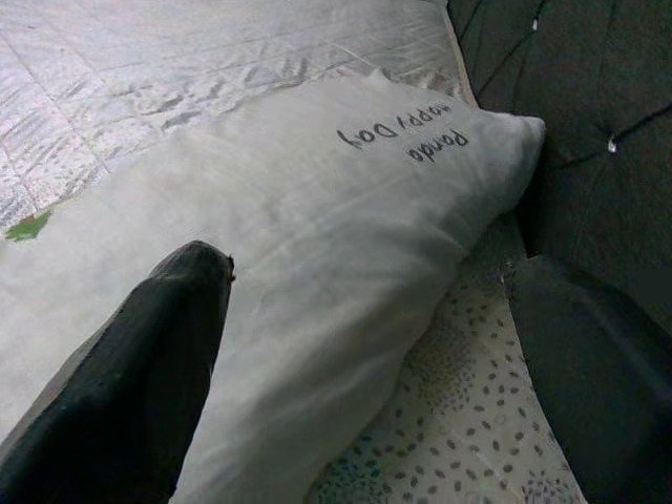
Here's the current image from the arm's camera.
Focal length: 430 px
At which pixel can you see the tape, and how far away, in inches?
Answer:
The camera can't see the tape from here.
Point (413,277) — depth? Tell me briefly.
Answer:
The camera is separated from point (413,277) by 13.1 in.
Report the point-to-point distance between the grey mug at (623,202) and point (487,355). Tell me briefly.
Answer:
I can't find the grey mug in this picture.
